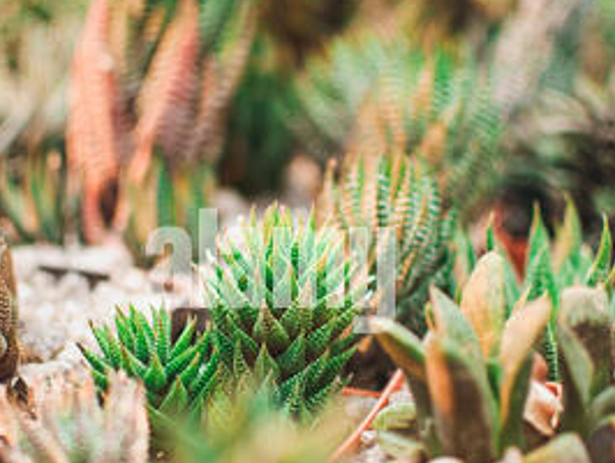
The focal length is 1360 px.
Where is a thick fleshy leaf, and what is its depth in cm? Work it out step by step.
Location: (519, 364)
Opposite edges: (502, 447), (532, 302)
Span in the image = sqrt((532 - 502)^2 + (447 - 302)^2) = 148 px
True span: about 3.5 cm
Depth = focal length * true span / span in the image = 1360 * 3.5 / 148 = 32.2 cm
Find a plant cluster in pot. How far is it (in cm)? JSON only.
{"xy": [549, 429], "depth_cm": 33.6}
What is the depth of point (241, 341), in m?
0.39
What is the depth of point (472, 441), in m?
0.32
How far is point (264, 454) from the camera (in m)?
0.26
